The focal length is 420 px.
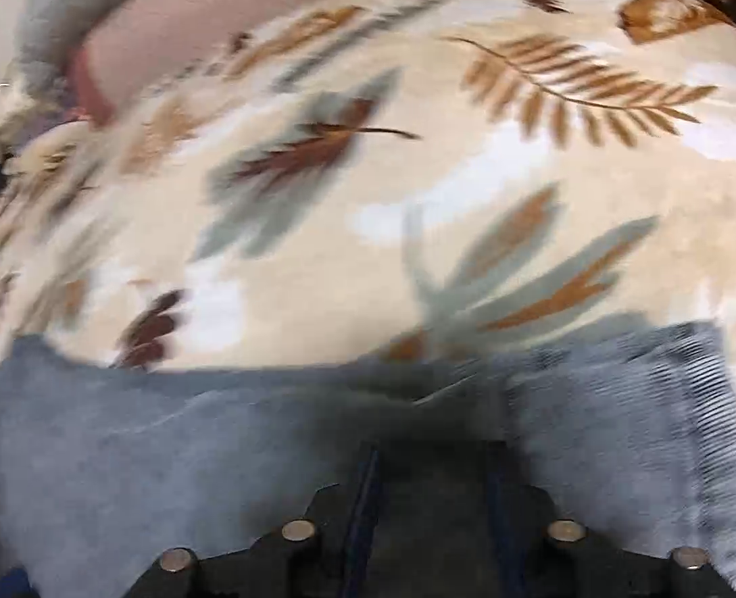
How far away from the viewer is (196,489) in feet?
0.434

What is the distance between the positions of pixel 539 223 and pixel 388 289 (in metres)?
0.068

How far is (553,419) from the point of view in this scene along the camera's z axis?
113 millimetres

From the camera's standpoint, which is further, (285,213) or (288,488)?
(285,213)

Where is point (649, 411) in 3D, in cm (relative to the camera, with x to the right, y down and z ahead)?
(8.5, 3.3, 10.2)

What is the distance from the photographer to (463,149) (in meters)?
0.197

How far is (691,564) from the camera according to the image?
0.049m

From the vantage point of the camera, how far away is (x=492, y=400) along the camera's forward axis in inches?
4.81

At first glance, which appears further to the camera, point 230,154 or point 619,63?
point 230,154

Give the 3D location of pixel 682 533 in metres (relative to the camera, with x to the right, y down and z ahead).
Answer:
(0.087, 0.065, 0.077)

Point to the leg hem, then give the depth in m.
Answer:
(720, 442), 0.086 m

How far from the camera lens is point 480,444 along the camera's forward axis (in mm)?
115

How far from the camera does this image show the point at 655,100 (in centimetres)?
17.9

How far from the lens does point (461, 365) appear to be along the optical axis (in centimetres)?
13.4

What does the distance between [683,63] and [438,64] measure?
17.5 centimetres

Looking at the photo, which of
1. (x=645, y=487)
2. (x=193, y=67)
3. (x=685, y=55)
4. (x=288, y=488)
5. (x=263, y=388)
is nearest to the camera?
(x=645, y=487)

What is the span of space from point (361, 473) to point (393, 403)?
3.4 centimetres

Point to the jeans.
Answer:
(118, 462)

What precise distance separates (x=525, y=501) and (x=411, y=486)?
0.043 metres
